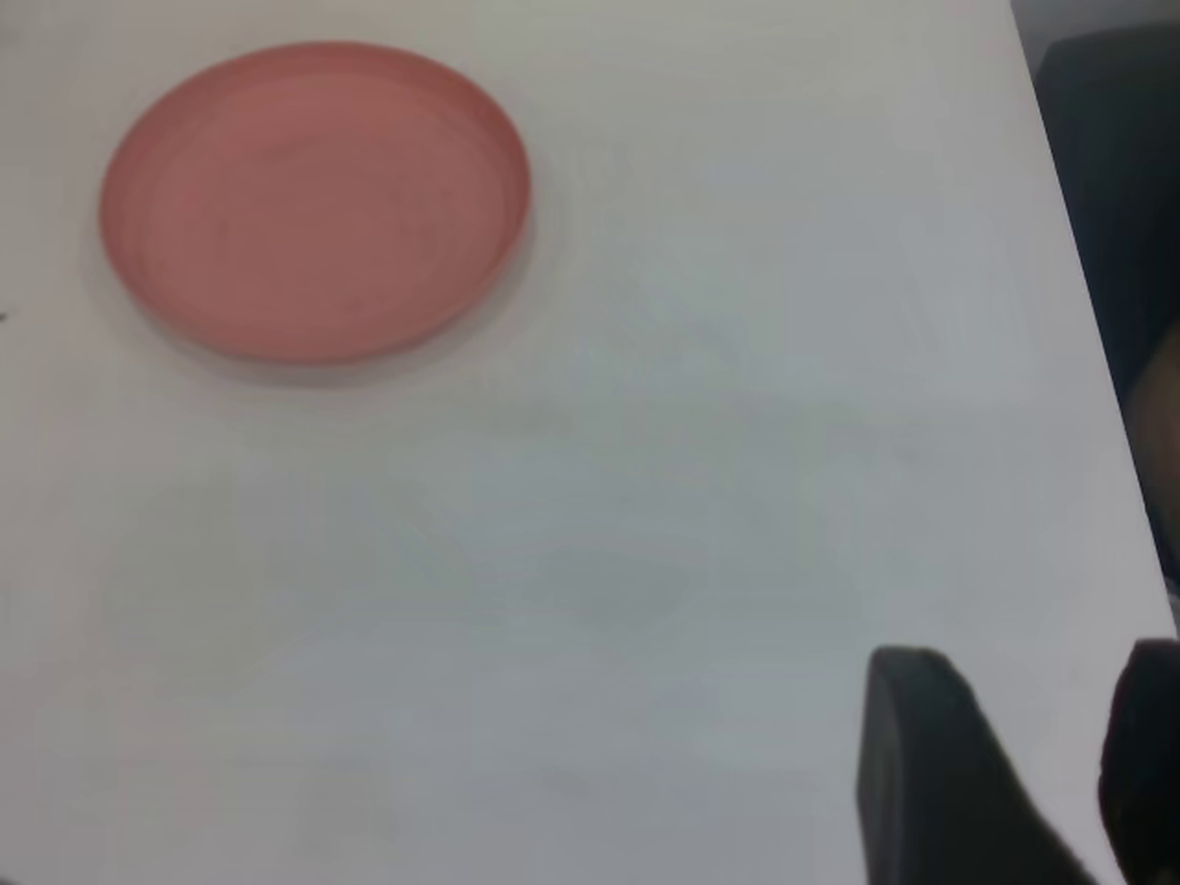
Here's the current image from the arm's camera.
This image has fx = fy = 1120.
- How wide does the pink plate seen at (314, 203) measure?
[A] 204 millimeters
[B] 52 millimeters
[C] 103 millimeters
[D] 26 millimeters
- A
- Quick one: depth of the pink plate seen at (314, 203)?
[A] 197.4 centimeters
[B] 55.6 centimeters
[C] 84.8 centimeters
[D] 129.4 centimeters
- B
